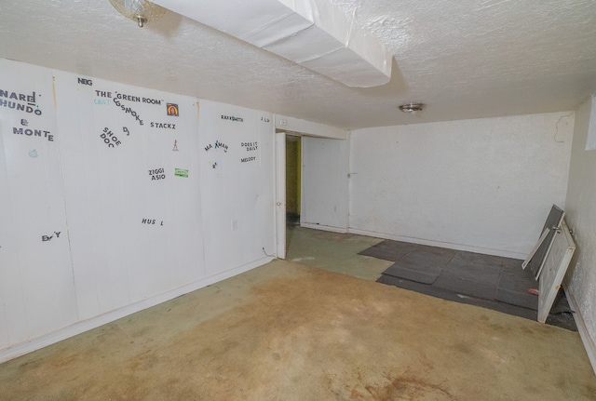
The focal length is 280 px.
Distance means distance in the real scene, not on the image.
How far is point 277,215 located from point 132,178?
1.94m

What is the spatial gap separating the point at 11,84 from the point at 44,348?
192 cm

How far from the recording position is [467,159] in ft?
14.1

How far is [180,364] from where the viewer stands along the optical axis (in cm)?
190

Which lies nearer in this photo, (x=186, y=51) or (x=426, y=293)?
(x=186, y=51)

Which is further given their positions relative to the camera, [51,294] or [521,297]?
[521,297]

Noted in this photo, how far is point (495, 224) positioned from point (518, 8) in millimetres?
3733

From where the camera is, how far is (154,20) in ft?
4.05

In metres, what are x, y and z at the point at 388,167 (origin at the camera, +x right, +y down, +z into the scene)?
(1.69, -0.60, 5.12)

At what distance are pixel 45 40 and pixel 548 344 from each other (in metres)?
3.91

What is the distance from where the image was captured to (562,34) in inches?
58.1

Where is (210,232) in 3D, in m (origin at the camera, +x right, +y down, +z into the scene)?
(-1.00, 0.37, 3.18)

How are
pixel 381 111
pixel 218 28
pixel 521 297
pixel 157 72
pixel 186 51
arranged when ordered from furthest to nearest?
pixel 381 111, pixel 521 297, pixel 157 72, pixel 186 51, pixel 218 28

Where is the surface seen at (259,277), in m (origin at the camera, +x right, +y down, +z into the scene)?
(-0.48, 0.95, 3.39)

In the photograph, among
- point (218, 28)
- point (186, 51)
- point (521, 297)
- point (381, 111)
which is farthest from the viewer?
point (381, 111)

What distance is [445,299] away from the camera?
111 inches

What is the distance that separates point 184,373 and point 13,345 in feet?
4.31

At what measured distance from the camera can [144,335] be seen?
2225mm

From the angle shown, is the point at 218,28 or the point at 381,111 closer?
the point at 218,28

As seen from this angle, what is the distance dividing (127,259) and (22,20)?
1.86 metres

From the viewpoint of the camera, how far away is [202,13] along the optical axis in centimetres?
109

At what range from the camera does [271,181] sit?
3.89m

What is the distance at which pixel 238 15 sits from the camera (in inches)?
43.8
